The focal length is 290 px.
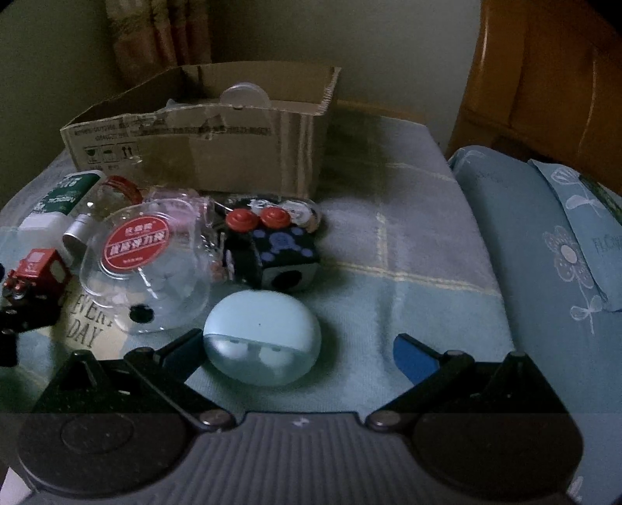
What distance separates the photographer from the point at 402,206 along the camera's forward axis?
0.237 m

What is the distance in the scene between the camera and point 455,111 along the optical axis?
2.341ft

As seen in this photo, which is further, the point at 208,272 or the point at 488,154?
the point at 488,154

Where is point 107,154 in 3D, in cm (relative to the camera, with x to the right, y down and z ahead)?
(-17.6, -10.1, 20.5)

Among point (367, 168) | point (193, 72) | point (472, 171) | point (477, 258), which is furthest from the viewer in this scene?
point (472, 171)

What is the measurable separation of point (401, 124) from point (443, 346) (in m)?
0.340

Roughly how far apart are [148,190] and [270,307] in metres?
0.162

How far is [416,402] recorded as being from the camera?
0.205 feet

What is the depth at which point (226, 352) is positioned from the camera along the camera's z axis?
12.3 cm

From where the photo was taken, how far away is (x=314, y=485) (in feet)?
0.123

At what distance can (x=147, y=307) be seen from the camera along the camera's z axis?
5.39 inches

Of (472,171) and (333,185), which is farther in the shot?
(472,171)

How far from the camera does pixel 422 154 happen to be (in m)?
0.312

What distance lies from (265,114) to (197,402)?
174 millimetres

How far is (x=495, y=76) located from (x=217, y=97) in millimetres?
618

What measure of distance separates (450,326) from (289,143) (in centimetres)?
16.2

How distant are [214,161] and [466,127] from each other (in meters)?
0.680

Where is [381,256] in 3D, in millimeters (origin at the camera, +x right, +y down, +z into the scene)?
(56, -6, 198)

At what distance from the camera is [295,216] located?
0.205m

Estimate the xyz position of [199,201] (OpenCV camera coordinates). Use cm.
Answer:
(-7.1, -4.5, 19.1)

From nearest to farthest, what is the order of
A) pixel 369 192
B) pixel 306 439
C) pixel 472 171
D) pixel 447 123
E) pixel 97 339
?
pixel 306 439 → pixel 97 339 → pixel 369 192 → pixel 472 171 → pixel 447 123

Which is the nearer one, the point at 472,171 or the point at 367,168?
the point at 367,168

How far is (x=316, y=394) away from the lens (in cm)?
13.5
